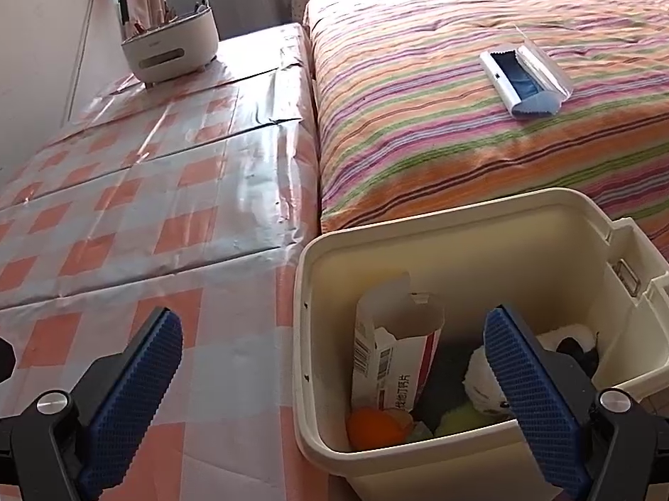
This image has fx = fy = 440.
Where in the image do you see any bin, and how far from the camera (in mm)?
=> (643,343), 206 millimeters
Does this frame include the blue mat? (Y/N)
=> N
